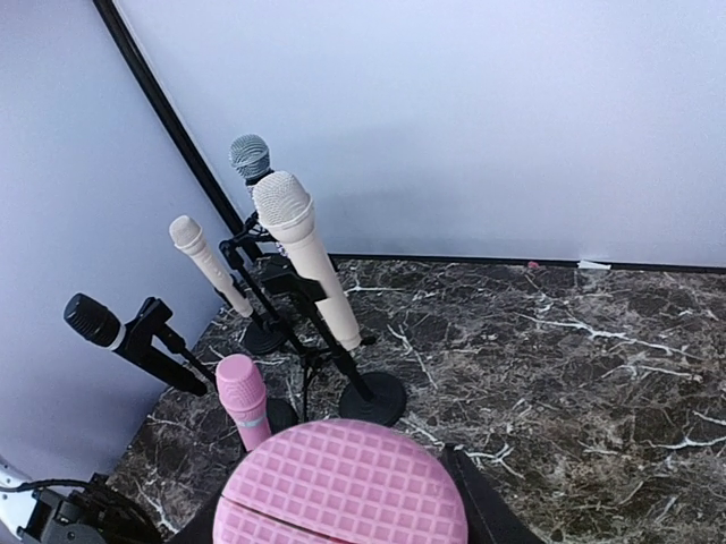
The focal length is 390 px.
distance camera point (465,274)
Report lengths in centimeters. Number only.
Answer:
72.4
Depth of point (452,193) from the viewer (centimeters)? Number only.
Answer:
68.3
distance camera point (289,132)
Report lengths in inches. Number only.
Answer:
28.8
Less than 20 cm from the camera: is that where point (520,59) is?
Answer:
no
